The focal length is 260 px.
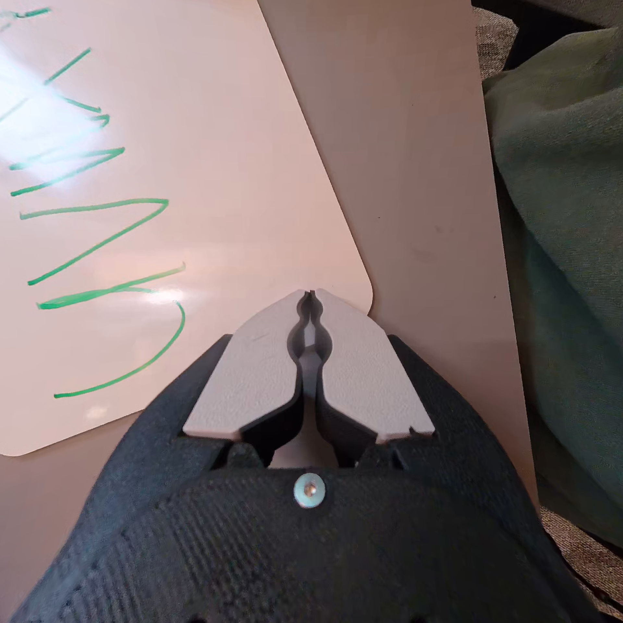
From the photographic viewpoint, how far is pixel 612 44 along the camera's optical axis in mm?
133

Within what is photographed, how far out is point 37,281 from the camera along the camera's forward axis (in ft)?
0.496

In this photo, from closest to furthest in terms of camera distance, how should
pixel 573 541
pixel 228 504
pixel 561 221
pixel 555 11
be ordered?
pixel 228 504 → pixel 561 221 → pixel 555 11 → pixel 573 541

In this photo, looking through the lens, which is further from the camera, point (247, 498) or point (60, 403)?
point (60, 403)

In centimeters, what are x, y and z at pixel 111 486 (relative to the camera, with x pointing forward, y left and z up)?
(5.3, 4.1, -3.6)

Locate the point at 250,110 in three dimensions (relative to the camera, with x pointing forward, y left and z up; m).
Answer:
(0.157, 0.037, 0.121)

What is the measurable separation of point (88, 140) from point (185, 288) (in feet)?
0.358

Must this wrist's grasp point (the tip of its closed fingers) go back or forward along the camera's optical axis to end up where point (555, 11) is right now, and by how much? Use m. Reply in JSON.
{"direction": "forward", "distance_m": 0.089}

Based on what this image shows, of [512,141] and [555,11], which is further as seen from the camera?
[555,11]

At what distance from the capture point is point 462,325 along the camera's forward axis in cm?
14.6

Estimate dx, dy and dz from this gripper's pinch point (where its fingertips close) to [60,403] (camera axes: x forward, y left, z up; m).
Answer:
(0.001, 0.139, -0.060)

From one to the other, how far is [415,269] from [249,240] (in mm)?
97

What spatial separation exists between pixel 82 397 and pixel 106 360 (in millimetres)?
23

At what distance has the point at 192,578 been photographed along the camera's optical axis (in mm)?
40

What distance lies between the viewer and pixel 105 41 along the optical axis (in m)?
0.162

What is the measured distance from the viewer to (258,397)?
7.2cm

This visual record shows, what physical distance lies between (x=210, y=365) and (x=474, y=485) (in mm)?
74

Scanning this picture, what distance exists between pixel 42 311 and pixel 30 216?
0.057 meters

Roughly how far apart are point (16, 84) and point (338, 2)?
205 millimetres

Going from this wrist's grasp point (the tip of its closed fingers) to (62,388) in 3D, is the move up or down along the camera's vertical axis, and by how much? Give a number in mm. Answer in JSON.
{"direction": "down", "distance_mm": 52}

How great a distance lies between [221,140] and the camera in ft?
0.512

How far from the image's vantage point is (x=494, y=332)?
146 millimetres

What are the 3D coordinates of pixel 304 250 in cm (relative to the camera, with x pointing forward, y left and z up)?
(15.1, 0.4, 3.5)

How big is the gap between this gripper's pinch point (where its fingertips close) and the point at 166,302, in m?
0.082

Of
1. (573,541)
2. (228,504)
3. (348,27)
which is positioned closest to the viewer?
(228,504)

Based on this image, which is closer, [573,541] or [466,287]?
[466,287]

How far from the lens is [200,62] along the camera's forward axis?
0.524 ft
